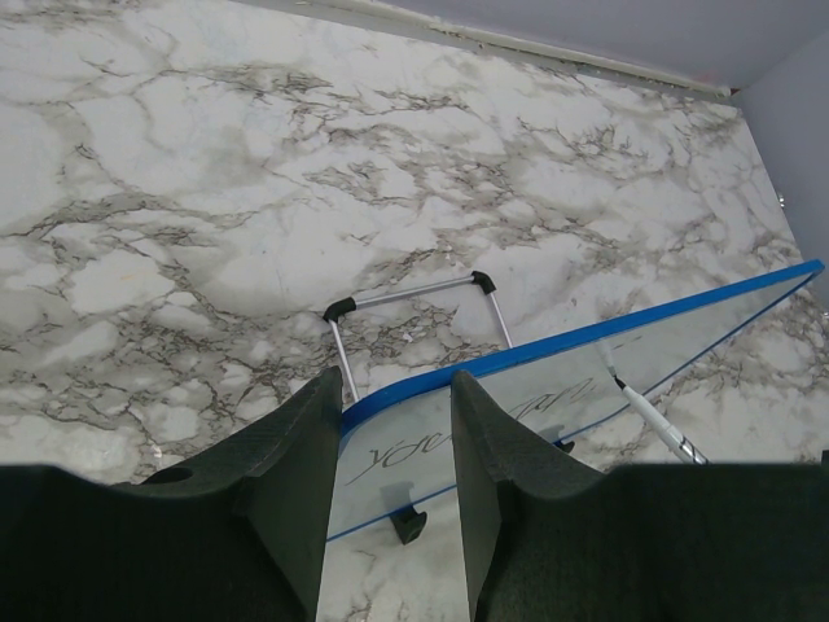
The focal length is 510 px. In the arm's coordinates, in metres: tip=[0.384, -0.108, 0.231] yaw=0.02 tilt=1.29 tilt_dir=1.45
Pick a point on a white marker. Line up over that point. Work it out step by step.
White marker: at (669, 434)
Going straight down, the gripper lands at: (395, 381)
Gap right in the picture ≈ 0.177 m
Gap up in the picture ≈ 0.003 m
Picture right, in the arm's axes = (cos(yaw), sin(yaw)) = (cos(0.02), sin(0.02)) = (1.000, 0.020)
Picture up, in the arm's axes = (-sin(yaw), cos(yaw)) = (-0.020, 1.000)
Move = gap right × picture right + gap up × picture up = 0.177 × (1.000, 0.020) + 0.003 × (-0.020, 1.000) = (0.177, 0.007) m
Goal = tip + move = (0.384, -0.108) + (0.177, 0.007) = (0.561, -0.101) m
Length of the move = √(0.177² + 0.007²) = 0.177 m
Lined up before the move (within 0.02 m)? 0.177 ≥ 0.02, so no
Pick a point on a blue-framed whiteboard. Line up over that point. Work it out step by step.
Blue-framed whiteboard: at (551, 382)
Going straight down, the gripper lands at: (395, 381)
Gap right in the picture ≈ 0.084 m
Gap up in the picture ≈ 0.016 m
Picture right, in the arm's axes = (cos(yaw), sin(yaw)) = (cos(0.02), sin(0.02)) = (1.000, 0.020)
Picture up, in the arm's axes = (-sin(yaw), cos(yaw)) = (-0.020, 1.000)
Move = gap right × picture right + gap up × picture up = 0.084 × (1.000, 0.020) + 0.016 × (-0.020, 1.000) = (0.084, 0.018) m
Goal = tip + move = (0.384, -0.108) + (0.084, 0.018) = (0.468, -0.090) m
Length of the move = √(0.084² + 0.018²) = 0.086 m
Lined up before the move (within 0.02 m)? 0.086 ≥ 0.02, so no
